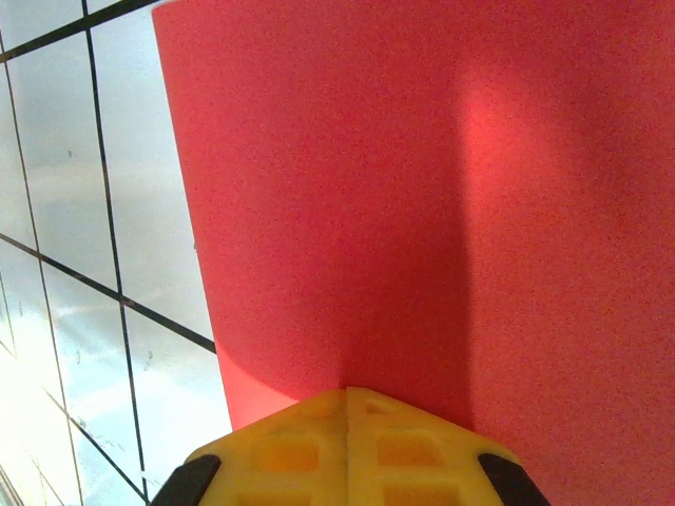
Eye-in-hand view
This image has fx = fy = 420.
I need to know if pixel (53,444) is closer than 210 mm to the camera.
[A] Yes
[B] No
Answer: B
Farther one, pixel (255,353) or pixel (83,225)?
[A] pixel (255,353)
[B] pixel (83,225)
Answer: B
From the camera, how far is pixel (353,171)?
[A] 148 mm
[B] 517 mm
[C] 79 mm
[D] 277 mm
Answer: C
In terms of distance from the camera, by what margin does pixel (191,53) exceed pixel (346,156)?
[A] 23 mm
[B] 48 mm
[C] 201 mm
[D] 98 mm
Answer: A
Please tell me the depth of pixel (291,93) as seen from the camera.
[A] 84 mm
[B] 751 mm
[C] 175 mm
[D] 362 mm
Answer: A
